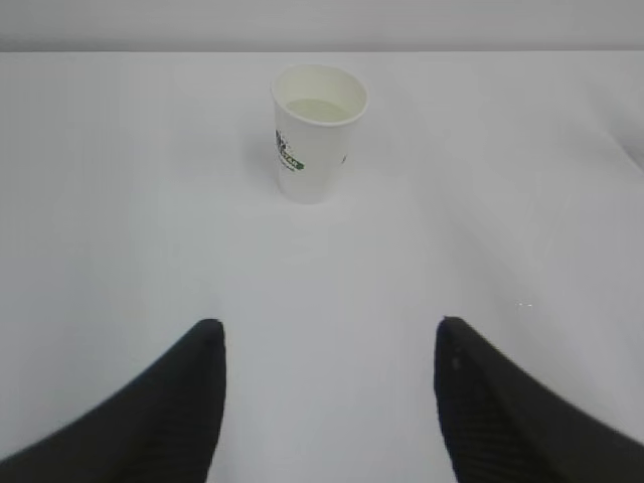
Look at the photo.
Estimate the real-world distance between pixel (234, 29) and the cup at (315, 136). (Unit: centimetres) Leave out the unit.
33.1

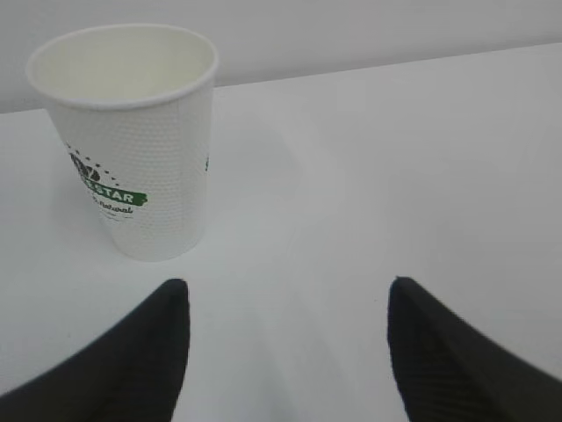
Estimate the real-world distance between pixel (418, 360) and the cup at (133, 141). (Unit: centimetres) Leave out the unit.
14.9

